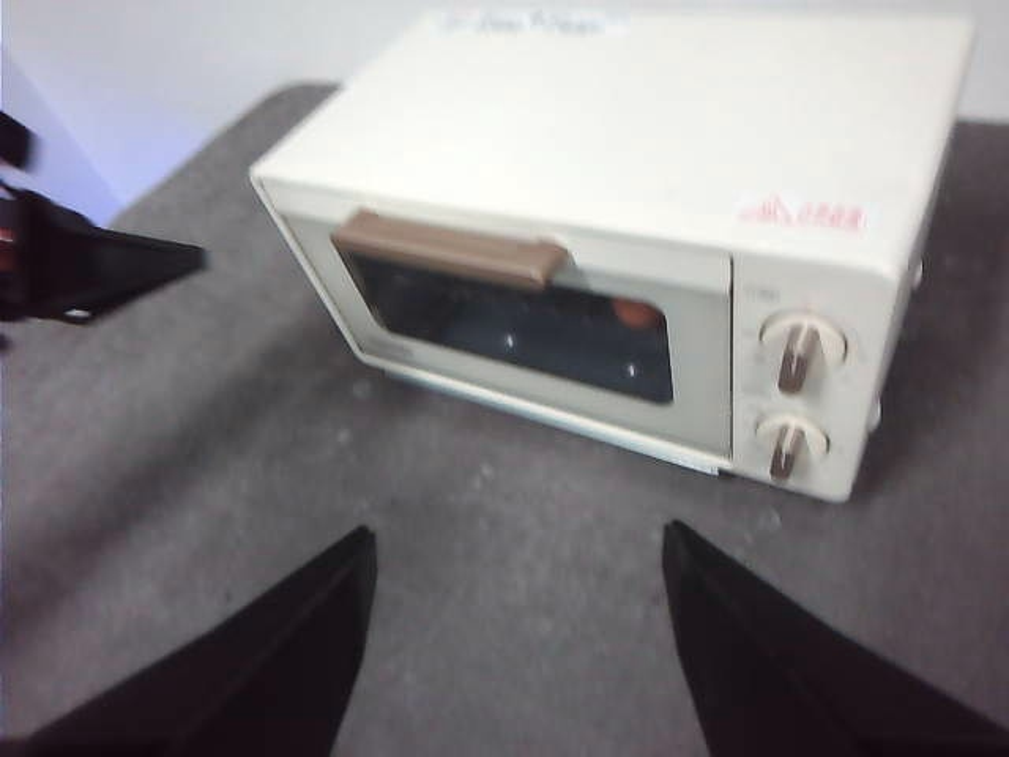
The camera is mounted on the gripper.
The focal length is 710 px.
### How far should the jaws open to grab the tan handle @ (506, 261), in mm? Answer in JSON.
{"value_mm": 24}

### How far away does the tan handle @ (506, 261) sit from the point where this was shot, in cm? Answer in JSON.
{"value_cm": 34.2}

